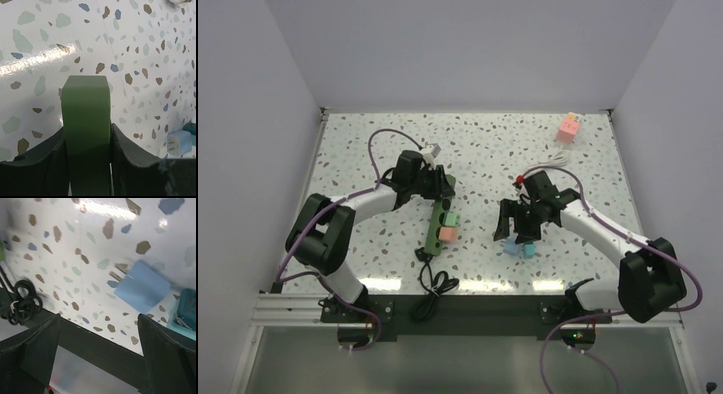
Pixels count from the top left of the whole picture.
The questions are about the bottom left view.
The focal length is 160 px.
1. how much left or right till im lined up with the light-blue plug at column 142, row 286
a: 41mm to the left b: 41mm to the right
b: 41mm to the right
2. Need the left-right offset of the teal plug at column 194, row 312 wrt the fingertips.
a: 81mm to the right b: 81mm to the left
a: 81mm to the right
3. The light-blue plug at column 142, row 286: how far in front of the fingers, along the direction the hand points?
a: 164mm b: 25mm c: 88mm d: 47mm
b: 25mm
